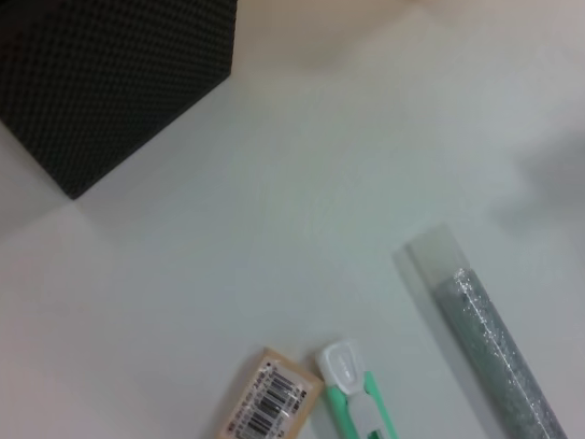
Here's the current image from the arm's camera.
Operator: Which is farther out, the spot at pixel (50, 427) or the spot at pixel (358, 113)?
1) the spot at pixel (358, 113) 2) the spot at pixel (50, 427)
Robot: 1
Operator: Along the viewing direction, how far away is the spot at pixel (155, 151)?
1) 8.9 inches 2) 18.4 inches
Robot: 1
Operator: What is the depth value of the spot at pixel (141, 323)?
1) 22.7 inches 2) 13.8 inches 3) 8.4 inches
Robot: 3
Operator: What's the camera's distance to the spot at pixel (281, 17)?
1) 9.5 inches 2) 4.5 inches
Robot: 1
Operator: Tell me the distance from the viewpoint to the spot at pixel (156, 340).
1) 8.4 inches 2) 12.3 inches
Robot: 1
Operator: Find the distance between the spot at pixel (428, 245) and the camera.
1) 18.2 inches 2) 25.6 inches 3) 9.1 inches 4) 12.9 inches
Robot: 3
